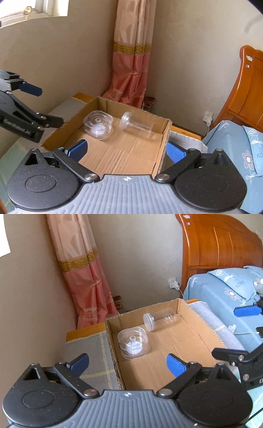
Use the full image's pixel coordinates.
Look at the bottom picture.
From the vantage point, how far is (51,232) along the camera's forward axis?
0.425 metres

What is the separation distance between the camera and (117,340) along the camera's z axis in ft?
1.222

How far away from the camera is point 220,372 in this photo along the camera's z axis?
0.075m

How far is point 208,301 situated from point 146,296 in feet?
1.941

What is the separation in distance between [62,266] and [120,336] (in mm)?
516

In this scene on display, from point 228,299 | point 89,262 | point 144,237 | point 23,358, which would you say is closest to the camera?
point 23,358

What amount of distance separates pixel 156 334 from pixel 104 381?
200 millimetres

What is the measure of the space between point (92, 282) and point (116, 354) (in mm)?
494

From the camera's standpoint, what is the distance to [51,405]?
3.9 centimetres

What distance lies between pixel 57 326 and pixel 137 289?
81.8 centimetres

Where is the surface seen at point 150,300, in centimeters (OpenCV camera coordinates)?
(18.3, -20.3, 124.8)

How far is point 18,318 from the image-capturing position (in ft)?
0.778

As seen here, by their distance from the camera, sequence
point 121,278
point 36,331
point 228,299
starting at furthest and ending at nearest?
point 121,278 > point 228,299 > point 36,331

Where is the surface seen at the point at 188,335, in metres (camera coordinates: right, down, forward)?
(0.169, 0.043, 0.353)

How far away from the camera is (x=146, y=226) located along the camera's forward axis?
0.790 metres

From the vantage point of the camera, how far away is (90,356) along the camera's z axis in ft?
1.149

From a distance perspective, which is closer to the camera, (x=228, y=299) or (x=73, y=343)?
(x=73, y=343)

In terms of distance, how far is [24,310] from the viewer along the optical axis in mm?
269

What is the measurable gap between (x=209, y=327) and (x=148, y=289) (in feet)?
3.070

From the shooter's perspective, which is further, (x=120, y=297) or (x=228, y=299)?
(x=120, y=297)

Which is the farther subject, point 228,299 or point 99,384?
point 228,299

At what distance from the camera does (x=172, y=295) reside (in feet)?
4.180

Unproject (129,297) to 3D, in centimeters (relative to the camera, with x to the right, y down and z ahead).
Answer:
(-2.2, -21.2, 116.8)
